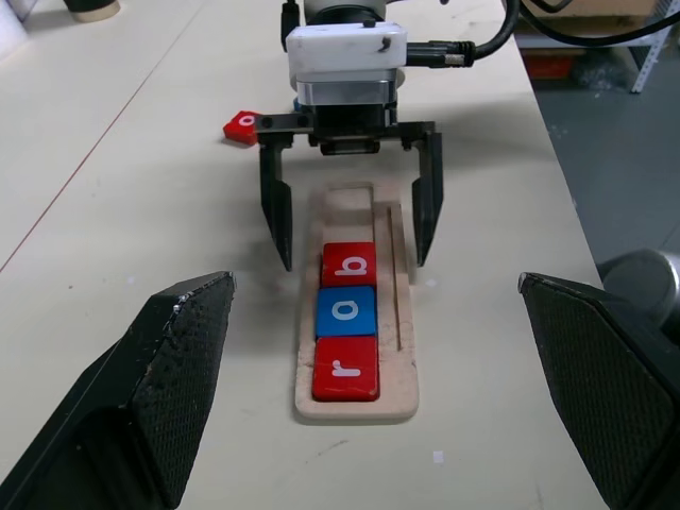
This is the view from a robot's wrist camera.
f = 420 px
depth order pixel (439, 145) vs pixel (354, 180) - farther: Pixel (354, 180)
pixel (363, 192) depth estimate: 11.6 inches
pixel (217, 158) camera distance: 13.5 inches
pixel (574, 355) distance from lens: 3.1 inches
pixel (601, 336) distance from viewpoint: 2.8 inches
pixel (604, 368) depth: 2.8 inches
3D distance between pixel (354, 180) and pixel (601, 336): 9.8 inches
